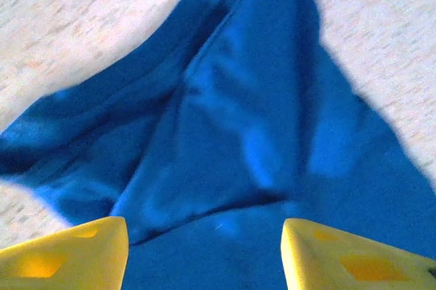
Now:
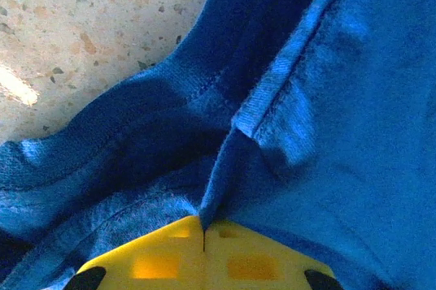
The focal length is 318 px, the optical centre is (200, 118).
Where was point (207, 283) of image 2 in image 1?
on the gripper
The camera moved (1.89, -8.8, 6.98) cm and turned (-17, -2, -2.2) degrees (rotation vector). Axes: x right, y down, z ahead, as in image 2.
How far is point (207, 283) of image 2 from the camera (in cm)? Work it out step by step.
In image 1: it moves with the camera, so can't triangulate
Depth by eye ~ 6.0 cm
